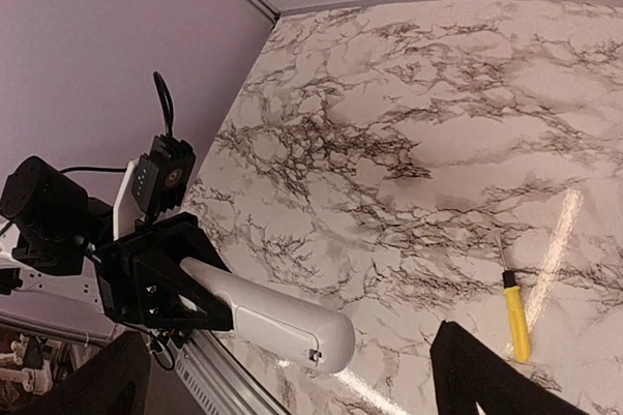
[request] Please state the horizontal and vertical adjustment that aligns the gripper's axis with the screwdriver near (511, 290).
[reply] Right: 23.5 cm, down: 15.9 cm.
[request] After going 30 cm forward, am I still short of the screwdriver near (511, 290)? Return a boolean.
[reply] False
